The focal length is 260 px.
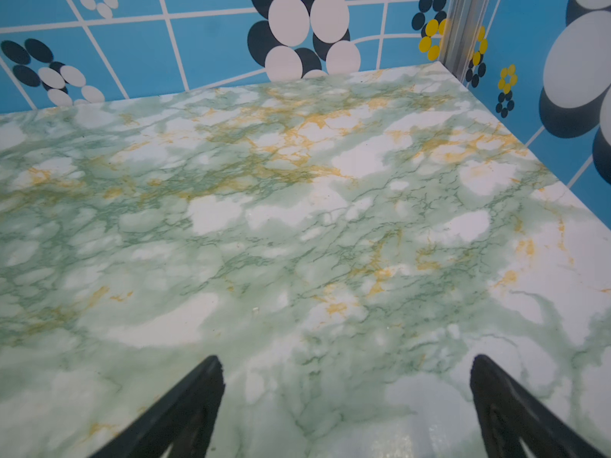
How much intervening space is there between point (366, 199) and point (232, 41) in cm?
31.0

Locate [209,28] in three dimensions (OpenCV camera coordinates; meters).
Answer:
(-0.125, -0.251, 0.354)

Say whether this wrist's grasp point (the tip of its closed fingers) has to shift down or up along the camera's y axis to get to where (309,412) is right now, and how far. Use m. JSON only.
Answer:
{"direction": "down", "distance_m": 0.038}

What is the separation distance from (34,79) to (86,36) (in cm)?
9.6

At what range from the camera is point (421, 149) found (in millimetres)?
240

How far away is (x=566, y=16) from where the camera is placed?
0.225 metres

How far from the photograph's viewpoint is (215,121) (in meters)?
0.307

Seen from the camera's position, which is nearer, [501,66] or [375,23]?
[501,66]

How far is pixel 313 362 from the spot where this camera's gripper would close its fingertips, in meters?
0.054

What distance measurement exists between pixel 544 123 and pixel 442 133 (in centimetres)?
13.7

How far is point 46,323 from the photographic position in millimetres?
183

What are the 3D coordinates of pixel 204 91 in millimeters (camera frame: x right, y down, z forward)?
(-132, -171, 355)

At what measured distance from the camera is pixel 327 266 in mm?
178

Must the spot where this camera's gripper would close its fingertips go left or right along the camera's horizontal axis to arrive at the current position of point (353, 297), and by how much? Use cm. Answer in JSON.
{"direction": "right", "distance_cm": 2.1}

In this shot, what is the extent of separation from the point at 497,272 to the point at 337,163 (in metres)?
0.155

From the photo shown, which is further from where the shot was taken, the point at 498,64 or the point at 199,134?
the point at 498,64

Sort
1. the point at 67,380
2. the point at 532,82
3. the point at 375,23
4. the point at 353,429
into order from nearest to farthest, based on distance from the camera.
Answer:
the point at 353,429 → the point at 67,380 → the point at 532,82 → the point at 375,23

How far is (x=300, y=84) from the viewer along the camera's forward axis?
0.345 metres

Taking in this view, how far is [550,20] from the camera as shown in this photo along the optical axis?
242 mm

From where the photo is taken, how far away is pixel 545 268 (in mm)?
154

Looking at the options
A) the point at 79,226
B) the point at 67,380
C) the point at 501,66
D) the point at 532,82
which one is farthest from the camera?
the point at 501,66

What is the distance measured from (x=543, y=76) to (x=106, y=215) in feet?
1.514

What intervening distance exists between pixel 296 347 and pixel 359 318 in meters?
0.040

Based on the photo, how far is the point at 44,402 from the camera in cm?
15.5

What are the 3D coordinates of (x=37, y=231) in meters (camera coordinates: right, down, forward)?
(-0.210, 0.001, 0.233)

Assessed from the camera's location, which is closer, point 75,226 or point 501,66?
point 75,226

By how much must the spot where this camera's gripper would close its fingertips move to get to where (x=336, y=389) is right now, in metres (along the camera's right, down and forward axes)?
(0.006, 0.031, 0.040)
